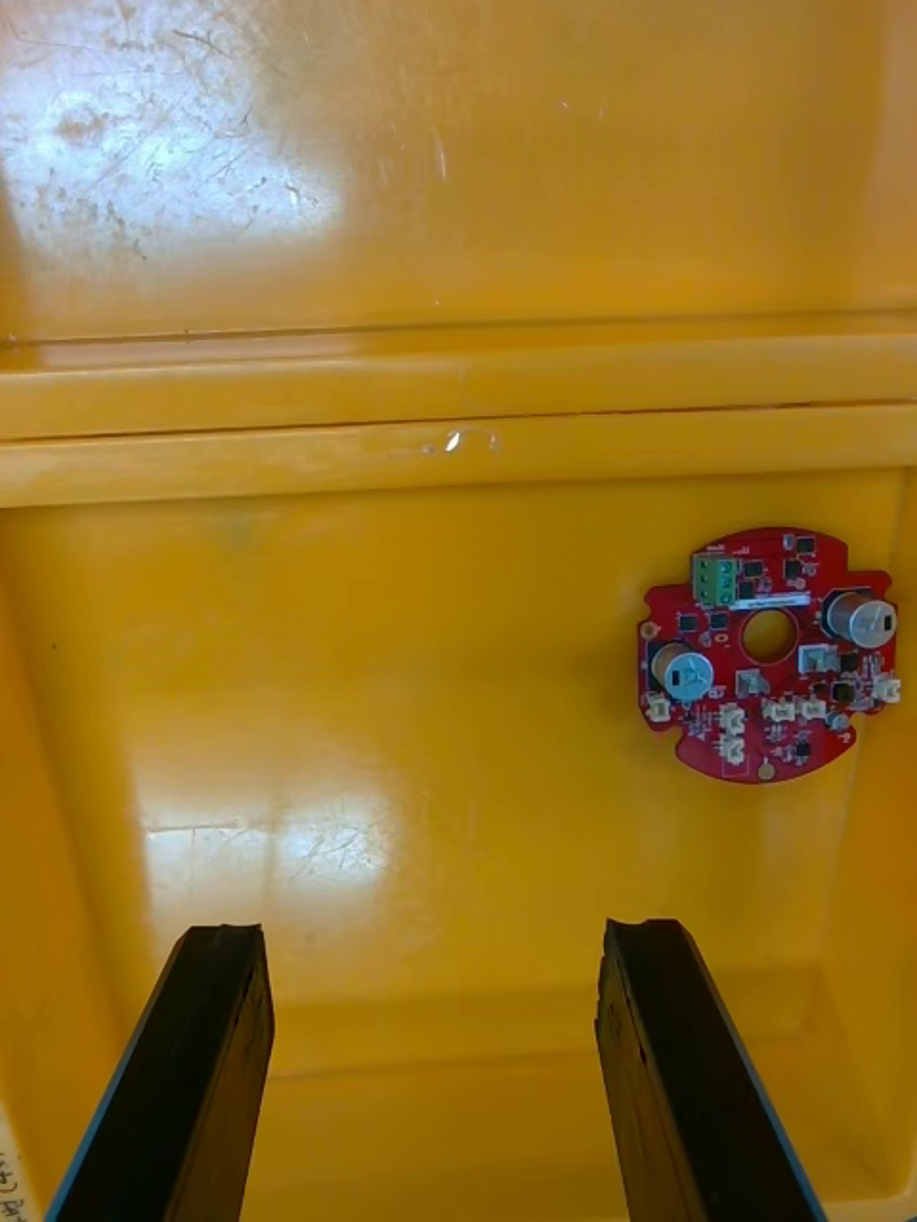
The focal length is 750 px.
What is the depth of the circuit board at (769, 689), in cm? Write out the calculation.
Physical span ≈ 9.0 cm
Edge pixels: (761, 527), (774, 781)
Apparent span = √((774 − 761)² + (781 − 527)²) = 254 px
Distance from the camera = focal length × physical span / apparent span = 750 × 9.0 / 254 = 26.6 cm
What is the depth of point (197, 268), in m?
0.216
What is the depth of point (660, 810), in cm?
28.9
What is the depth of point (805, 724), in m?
0.260
